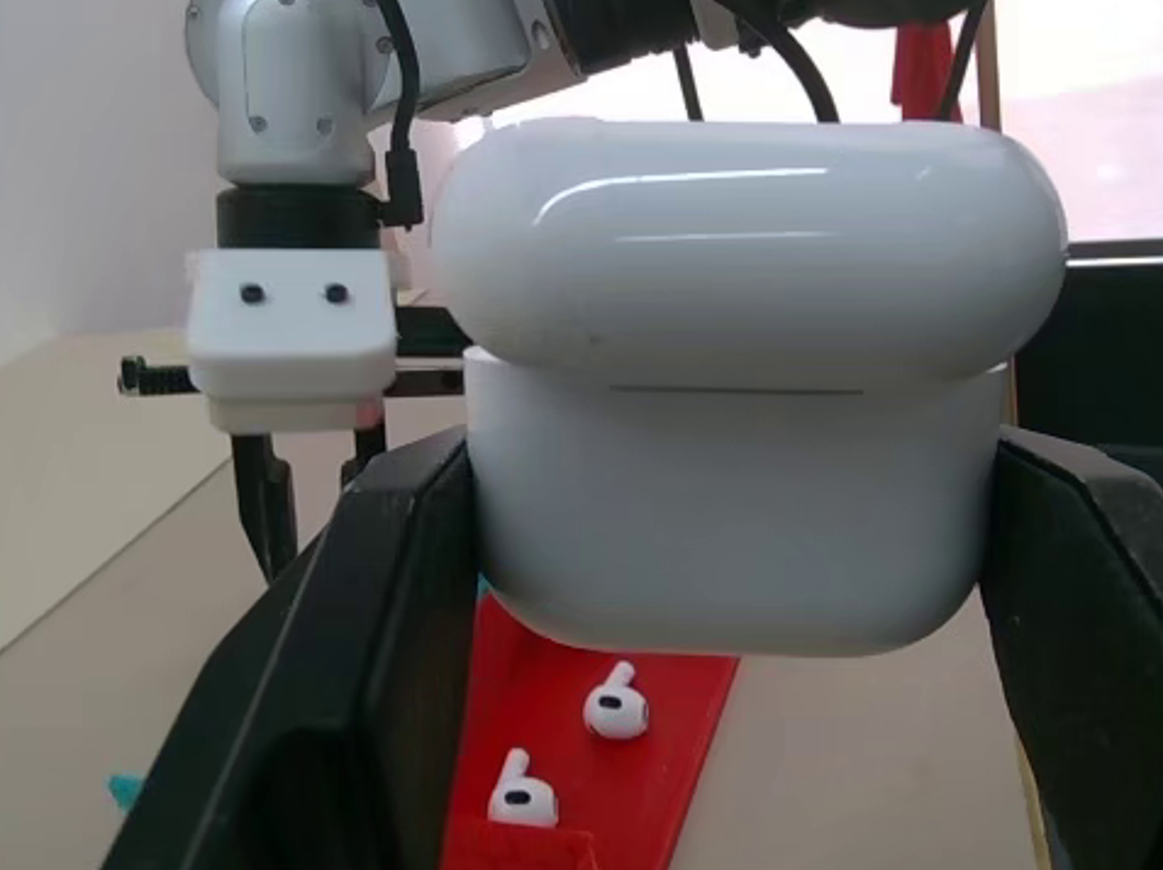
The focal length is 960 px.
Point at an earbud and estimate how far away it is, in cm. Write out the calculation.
Pixel: (615, 707)
Edges: (585, 716), (642, 694)
Size in the image = √((642 - 585)² + (716 - 694)²) = 61 px
Physical size ≈ 1.6 cm
Depth = focal length × physical size / size in the image = 960 × 1.6 / 61 = 25.2 cm
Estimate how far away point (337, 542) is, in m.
0.075
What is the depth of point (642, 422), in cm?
8.5
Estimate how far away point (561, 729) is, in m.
0.264
